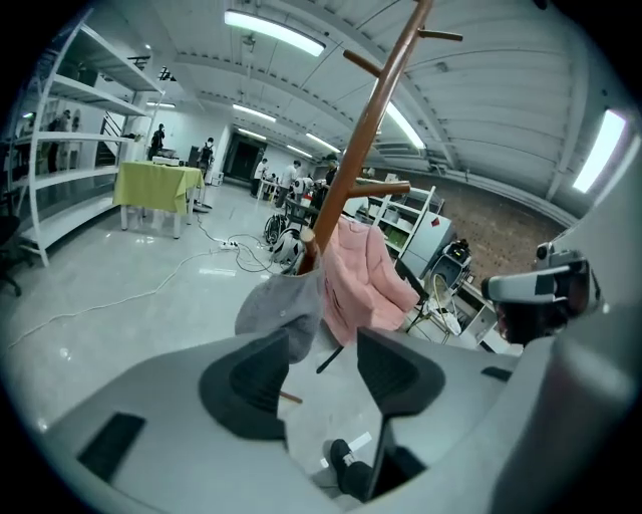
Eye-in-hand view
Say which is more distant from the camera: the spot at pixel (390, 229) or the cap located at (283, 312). the spot at pixel (390, 229)
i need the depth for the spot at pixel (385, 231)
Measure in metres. ~3.24 meters
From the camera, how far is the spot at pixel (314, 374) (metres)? ~0.74 meters
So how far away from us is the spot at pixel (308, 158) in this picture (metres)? ~4.95 meters
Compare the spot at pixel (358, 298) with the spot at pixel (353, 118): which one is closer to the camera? the spot at pixel (358, 298)
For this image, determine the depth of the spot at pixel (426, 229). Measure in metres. ~2.33 meters
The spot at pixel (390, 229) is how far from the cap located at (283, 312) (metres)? ~3.38 meters
